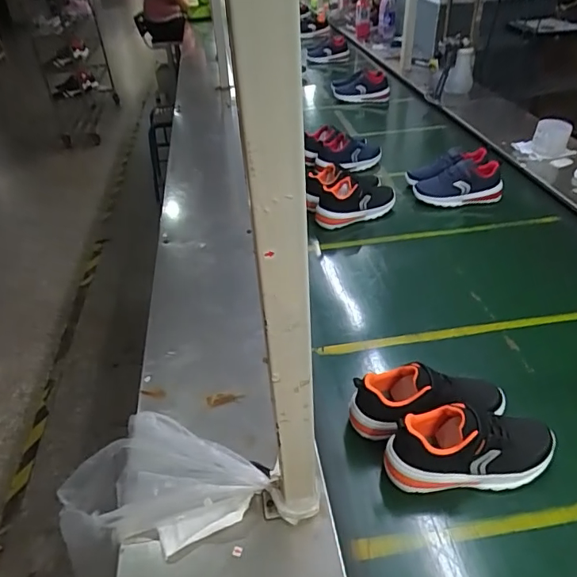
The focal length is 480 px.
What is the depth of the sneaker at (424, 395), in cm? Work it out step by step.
Opposite edges: (348, 419), (500, 387)
Real size parallel to the image plane ≈ 23.5 cm
Size in the image = sqrt((500 - 348)^2 + (419 - 387)^2) = 155 px
Depth = focal length * real size / size in the image = 480 * 23.5 / 155 = 72.8 cm
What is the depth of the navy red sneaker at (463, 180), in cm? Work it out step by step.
Opposite edges: (412, 189), (502, 179)
Real size parallel to the image plane ≈ 24.8 cm
Size in the image = sqrt((502 - 412)^2 + (189 - 179)^2) = 91 px
Depth = focal length * real size / size in the image = 480 * 24.8 / 91 = 130.8 cm
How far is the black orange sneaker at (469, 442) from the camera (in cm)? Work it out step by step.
Opposite edges: (384, 450), (555, 445)
Real size parallel to the image plane ≈ 23.6 cm
Size in the image = sqrt((555 - 384)^2 + (450 - 445)^2) = 171 px
Depth = focal length * real size / size in the image = 480 * 23.6 / 171 = 66.2 cm
